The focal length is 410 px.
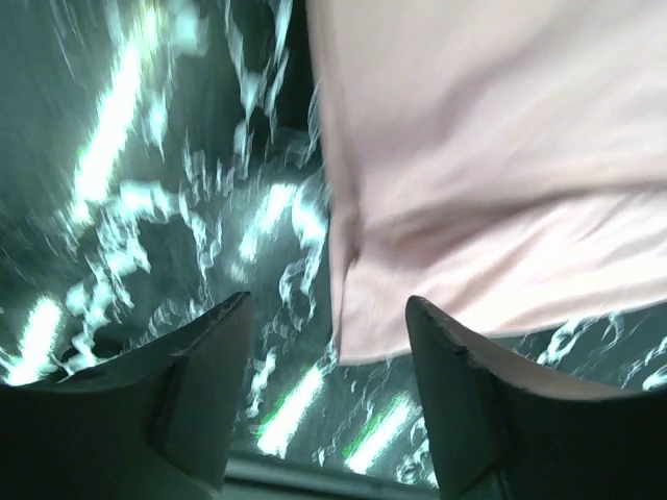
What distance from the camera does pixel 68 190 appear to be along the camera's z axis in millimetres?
186

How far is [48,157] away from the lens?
17.8cm

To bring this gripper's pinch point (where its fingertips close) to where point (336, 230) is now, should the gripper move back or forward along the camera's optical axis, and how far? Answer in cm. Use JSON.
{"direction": "forward", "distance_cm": 7.0}

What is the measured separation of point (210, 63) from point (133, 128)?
0.045 m

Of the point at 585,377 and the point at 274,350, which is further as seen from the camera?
the point at 585,377

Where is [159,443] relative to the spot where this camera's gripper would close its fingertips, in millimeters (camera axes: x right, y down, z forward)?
(-30, 16, -75)

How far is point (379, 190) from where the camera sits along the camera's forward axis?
8.38 inches

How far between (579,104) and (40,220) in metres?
0.276

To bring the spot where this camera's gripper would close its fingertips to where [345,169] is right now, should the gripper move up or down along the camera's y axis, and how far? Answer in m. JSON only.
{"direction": "up", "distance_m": 0.062}

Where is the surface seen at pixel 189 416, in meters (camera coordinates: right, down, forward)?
(-0.032, 0.036, 0.089)

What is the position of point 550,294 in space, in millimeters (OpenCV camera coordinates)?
(143, 27, 267)

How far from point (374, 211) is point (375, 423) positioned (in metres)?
0.175

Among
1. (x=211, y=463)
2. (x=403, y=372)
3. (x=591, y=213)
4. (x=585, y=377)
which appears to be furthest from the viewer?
(x=585, y=377)

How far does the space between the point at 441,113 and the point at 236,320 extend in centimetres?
14.4

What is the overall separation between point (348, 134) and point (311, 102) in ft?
0.078

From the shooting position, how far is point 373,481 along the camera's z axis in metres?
0.343

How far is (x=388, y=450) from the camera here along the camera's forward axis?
1.068ft

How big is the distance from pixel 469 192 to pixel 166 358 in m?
0.185

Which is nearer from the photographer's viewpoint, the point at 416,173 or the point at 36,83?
the point at 36,83

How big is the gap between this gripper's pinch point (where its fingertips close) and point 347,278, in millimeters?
85

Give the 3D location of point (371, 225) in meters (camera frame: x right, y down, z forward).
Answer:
(0.020, -0.015, 0.221)

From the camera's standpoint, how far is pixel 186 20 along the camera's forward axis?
0.163 metres

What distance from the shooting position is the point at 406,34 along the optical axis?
0.182m

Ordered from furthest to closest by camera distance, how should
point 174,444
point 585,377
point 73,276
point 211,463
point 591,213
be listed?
point 585,377
point 591,213
point 73,276
point 211,463
point 174,444

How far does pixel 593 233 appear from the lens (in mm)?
251

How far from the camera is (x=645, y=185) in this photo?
24.1 centimetres

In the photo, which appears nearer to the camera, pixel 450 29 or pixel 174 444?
pixel 174 444
